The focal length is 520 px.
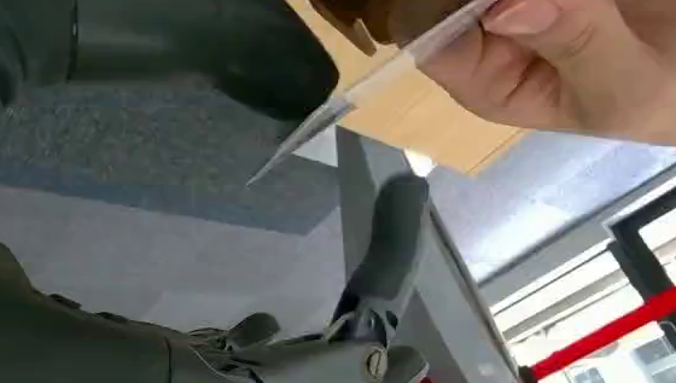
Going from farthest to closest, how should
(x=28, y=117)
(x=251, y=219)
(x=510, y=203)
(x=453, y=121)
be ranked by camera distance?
(x=510, y=203), (x=251, y=219), (x=28, y=117), (x=453, y=121)

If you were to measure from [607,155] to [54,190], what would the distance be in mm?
2488

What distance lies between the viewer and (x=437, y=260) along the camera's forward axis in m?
1.490

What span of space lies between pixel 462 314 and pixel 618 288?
264.0cm

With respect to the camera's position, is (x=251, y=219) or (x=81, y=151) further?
(x=251, y=219)

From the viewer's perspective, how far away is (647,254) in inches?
124.84

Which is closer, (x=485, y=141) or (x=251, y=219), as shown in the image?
(x=485, y=141)

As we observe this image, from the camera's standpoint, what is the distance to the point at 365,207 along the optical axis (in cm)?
146.3

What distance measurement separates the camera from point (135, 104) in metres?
1.444

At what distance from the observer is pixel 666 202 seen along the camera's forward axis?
3058 mm

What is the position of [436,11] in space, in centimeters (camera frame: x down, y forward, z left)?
(-6.7, 20.1, -3.7)

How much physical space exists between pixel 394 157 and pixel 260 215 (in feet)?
2.198

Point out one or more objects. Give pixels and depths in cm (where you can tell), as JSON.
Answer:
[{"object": "grey tilted sensor stand", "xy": [455, 334], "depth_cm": 126.0}, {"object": "thin white card", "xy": [413, 48]}]

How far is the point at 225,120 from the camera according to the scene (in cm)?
160.7

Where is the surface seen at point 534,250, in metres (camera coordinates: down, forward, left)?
(0.411, 3.589, -1.352)

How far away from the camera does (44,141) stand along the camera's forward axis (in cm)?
143.3

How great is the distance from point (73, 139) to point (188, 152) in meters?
0.340

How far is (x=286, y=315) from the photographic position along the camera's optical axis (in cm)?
297.8
